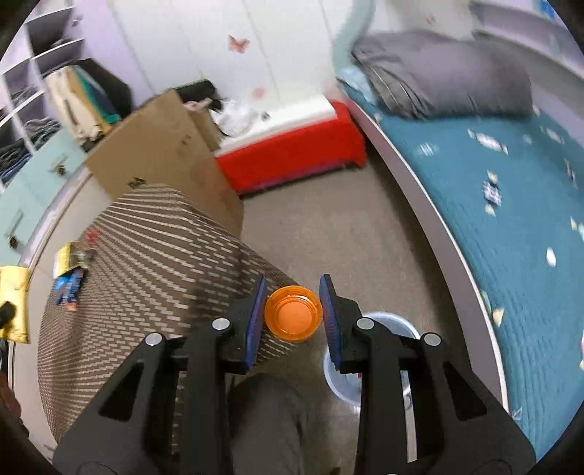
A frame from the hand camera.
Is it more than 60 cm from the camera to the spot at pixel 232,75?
Yes
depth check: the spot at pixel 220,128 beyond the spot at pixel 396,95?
Yes
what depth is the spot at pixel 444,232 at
Around 45.7 cm
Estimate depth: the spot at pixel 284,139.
Around 108.3 cm
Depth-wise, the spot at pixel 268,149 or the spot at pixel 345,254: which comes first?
The spot at pixel 345,254
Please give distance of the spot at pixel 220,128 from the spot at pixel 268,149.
Around 31.6 cm
